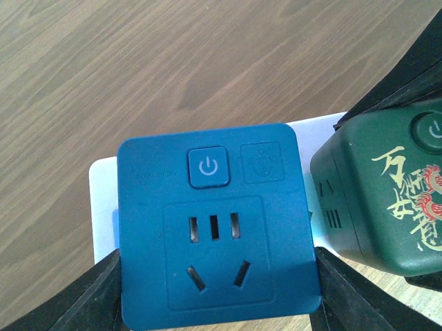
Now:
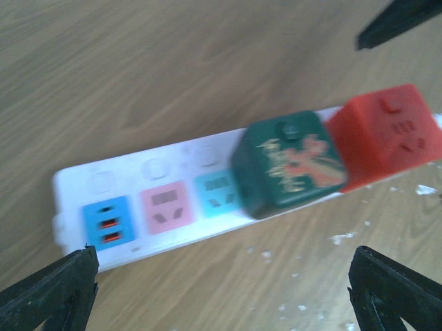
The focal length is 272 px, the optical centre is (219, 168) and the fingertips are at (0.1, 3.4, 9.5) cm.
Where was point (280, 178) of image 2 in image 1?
[412, 222]
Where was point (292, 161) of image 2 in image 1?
[437, 190]
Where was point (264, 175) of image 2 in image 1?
[382, 211]
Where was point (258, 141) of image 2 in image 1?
[377, 148]
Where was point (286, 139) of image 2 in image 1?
[430, 149]
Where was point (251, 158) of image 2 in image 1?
[355, 174]
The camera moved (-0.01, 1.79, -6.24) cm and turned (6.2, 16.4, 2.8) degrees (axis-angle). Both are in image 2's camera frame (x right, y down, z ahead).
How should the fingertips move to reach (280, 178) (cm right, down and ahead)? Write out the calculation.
Match in image 1: (412, 222)
Lens distortion: small
Corrected for the turn = (412, 222) rotated by (-6.2, -16.4, -2.8) degrees = (318, 237)
Disparity in y = 237 - 178 = 59 px
Pixels from centre = 237 - 168 = 69 px
Depth = (focal length · move down - pixels from centre · move ahead) / disparity = (272 · 1.79 - 69 · (-6.24)) / 59 = (486.88 - (-430.56)) / 59 = 917.44 / 59 = 15.5 cm
Right of the camera = (x - centre x) · depth / focal length = (280 - 219) · 15.5 / 272 = 3.5 cm
Down from the camera = (y - centre y) · depth / focal length = (178 - 168) · 15.5 / 272 = 0.6 cm
Offset = (right, down, depth) - fingertips = (3.5, 0.6, 15.5) - (0.1, 3.4, 9.5) = (3.4, -2.8, 6.0) cm
Between the fingers? no
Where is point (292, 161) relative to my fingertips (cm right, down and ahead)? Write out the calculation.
Match in image 1: (437, 190)
Lens distortion: small
Corrected for the turn = (437, 190) rotated by (-6.2, -16.4, -2.8) degrees = (334, 207)
Disparity in y = 207 - 161 = 46 px
Pixels from centre = 207 - 168 = 39 px
Depth = (focal length · move down - pixels from centre · move ahead) / disparity = (272 · 1.79 - 39 · (-6.24)) / 46 = (486.88 - (-243.36)) / 46 = 730.24 / 46 = 15.9 cm
Right of the camera = (x - centre x) · depth / focal length = (292 - 219) · 15.9 / 272 = 4.3 cm
Down from the camera = (y - centre y) · depth / focal length = (161 - 168) · 15.9 / 272 = -0.4 cm
Offset = (right, down, depth) - fingertips = (4.3, -0.4, 15.9) - (0.1, 3.4, 9.5) = (4.2, -3.8, 6.4) cm
Between the fingers? no
